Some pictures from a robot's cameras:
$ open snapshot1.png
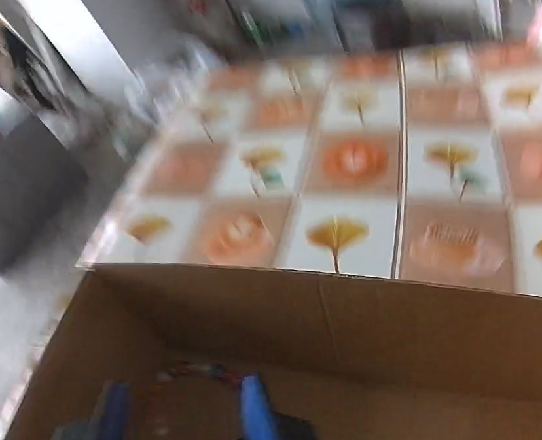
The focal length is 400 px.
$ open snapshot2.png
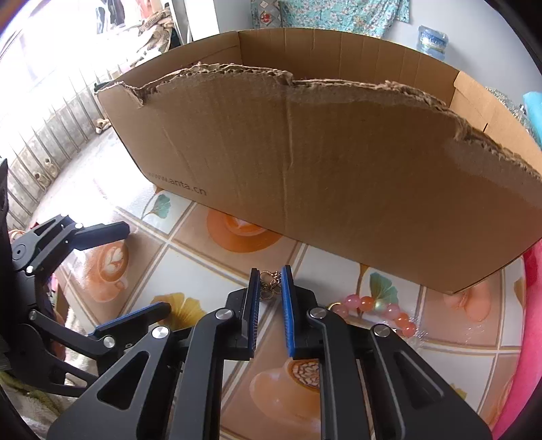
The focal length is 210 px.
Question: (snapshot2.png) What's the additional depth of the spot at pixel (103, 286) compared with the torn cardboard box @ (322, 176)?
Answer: Roughly 0.049 m.

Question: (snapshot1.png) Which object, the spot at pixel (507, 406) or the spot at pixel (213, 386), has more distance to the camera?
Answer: The spot at pixel (213, 386), it's more distant.

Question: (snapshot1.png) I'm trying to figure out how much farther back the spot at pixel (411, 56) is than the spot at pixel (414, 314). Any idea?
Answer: By about 0.293 m.

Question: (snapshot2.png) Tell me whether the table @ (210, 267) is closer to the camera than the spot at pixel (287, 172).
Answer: no

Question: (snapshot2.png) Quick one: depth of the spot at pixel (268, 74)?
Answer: Depth: 0.053 m.

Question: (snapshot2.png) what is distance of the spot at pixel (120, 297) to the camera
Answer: Maybe 0.127 m.

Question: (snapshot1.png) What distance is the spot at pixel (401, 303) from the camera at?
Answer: Roughly 0.187 m from the viewpoint.

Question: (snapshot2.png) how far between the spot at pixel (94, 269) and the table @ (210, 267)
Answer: Straight line: 0.122 m.

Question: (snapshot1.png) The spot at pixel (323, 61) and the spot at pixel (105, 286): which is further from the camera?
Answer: The spot at pixel (323, 61), it's more distant.

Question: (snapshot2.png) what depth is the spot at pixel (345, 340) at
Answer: 0.062 m from the camera.

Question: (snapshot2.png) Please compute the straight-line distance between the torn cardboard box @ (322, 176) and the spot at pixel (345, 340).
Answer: They're about 0.064 m apart.

